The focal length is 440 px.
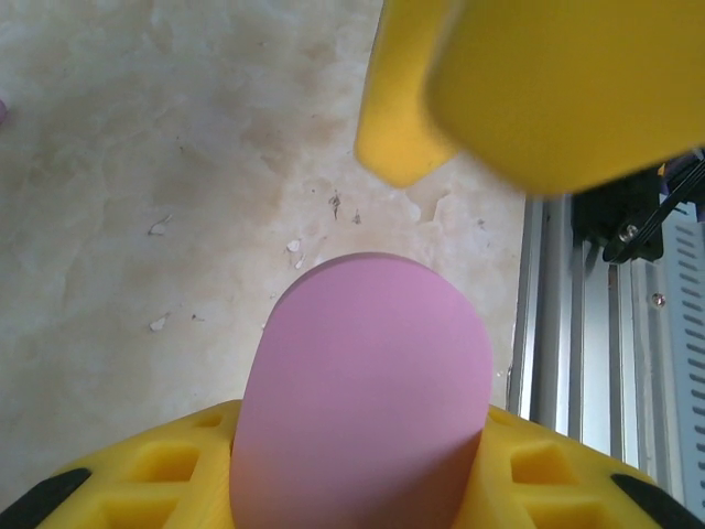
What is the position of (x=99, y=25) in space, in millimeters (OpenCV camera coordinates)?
(-152, -150, 265)

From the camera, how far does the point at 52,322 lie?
0.657ft

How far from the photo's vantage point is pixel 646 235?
0.301 m

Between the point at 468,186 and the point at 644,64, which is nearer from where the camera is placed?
the point at 644,64

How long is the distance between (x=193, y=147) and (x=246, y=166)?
32mm

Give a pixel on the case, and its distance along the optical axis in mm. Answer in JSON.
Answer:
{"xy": [361, 397], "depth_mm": 68}

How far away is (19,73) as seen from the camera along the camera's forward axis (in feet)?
0.788

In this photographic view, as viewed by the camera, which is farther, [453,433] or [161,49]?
[161,49]

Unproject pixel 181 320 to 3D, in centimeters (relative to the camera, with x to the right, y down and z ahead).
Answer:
(-8.2, 2.6, 21.6)

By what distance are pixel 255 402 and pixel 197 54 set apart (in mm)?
275

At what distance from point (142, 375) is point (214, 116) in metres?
0.156

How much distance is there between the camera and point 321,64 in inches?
11.90

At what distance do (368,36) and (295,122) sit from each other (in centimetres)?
10.6

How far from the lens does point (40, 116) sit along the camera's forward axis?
0.235 metres

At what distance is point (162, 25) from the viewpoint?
278 mm

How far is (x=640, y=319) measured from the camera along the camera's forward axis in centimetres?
29.5

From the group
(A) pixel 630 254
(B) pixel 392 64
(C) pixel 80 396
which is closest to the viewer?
(B) pixel 392 64

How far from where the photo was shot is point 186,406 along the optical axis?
0.203 m
